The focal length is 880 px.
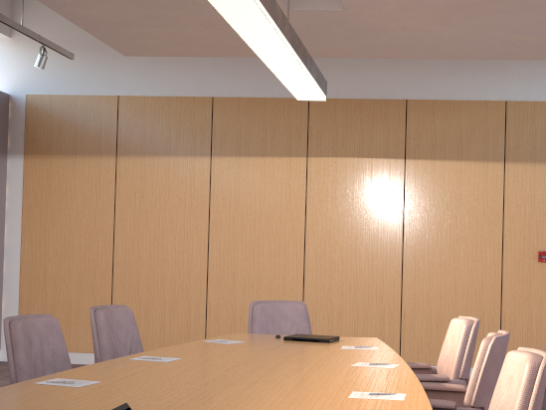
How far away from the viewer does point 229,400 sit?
11.6ft

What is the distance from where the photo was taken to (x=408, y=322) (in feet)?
31.2

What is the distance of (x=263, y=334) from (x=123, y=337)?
0.96 meters

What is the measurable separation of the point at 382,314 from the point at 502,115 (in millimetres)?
2540

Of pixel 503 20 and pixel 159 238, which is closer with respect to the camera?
pixel 503 20

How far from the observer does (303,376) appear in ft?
13.8

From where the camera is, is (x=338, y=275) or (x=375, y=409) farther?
(x=338, y=275)

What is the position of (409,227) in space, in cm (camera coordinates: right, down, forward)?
(149, 24, 957)

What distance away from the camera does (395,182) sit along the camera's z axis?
9623 millimetres

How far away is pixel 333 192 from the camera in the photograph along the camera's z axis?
974 centimetres

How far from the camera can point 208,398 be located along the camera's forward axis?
11.7ft

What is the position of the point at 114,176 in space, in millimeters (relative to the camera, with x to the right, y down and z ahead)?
(-1768, -315, 10210)

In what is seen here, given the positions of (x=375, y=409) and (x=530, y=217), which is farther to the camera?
(x=530, y=217)

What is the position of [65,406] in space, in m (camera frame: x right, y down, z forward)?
(-0.77, 0.75, 3.36)

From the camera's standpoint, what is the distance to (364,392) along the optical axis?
3.74 m

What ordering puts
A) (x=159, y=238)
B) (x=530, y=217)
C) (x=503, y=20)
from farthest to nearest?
(x=159, y=238) → (x=530, y=217) → (x=503, y=20)

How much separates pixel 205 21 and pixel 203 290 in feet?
12.6

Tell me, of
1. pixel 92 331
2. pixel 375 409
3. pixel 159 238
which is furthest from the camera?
pixel 159 238

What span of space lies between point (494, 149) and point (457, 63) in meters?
1.04

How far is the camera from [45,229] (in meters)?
10.3

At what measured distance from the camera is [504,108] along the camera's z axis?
9.45m

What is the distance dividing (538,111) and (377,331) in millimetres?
2973

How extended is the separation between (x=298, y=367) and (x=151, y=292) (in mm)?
5728
